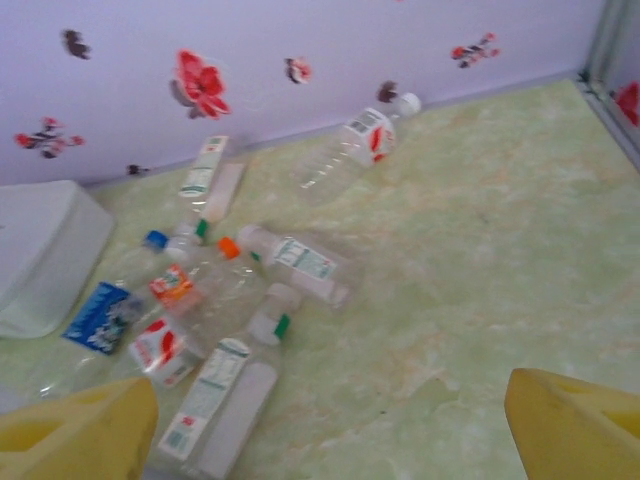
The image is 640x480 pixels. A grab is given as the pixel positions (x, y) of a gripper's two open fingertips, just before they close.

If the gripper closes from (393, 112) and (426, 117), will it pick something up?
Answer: Yes

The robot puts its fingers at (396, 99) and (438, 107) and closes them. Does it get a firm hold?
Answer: No

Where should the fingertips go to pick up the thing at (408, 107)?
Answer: [[388, 111], [432, 115]]

